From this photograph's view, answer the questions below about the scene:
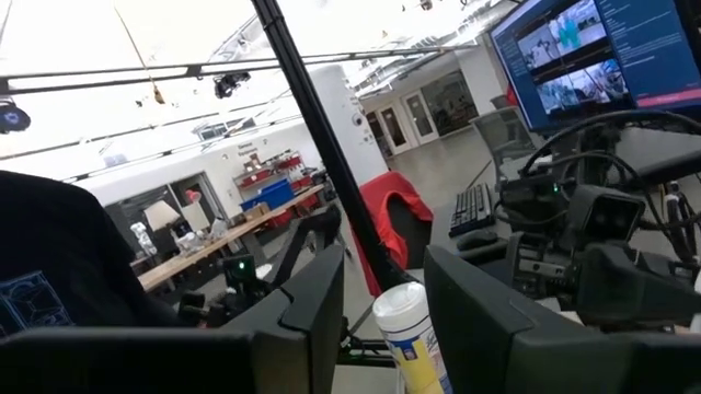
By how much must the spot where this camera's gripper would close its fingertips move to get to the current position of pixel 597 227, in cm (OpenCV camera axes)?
(21.9, 0.8, 21.8)

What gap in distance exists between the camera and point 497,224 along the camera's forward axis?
3.623 ft

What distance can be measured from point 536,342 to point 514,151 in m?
2.917

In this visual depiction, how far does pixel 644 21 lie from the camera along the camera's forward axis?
72.4cm

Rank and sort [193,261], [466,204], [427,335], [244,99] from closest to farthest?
[427,335] < [466,204] < [193,261] < [244,99]

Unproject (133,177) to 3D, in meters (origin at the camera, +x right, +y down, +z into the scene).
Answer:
(-2.670, -0.251, 4.334)

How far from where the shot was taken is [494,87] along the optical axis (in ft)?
17.273

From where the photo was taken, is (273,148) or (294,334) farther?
(273,148)

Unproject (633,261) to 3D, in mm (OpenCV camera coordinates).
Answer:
(230, 51, 285)

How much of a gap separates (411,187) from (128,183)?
3928mm

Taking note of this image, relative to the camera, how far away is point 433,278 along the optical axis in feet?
0.307

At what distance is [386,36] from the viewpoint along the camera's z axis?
15.669 ft

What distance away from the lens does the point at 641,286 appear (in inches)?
10.18

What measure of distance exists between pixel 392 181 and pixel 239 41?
281.9 cm

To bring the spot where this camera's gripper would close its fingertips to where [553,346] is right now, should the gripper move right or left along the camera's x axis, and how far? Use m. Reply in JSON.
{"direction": "right", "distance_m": 0.017}

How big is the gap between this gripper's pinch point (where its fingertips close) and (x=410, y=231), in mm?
1489

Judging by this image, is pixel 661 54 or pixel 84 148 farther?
pixel 84 148

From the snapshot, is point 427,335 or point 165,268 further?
point 165,268

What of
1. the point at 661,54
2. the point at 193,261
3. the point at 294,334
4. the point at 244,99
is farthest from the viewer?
the point at 244,99

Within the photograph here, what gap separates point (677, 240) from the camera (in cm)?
123.5

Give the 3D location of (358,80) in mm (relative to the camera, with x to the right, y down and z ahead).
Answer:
(120, -1751, 5273)

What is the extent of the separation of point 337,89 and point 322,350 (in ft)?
15.461

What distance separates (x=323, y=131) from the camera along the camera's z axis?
26.16 inches

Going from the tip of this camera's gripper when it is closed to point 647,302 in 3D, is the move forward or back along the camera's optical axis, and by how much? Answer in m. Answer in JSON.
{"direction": "forward", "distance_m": 0.145}

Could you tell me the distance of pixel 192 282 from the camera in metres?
3.346

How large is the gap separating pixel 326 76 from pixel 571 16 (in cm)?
386.4

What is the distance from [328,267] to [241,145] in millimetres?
5264
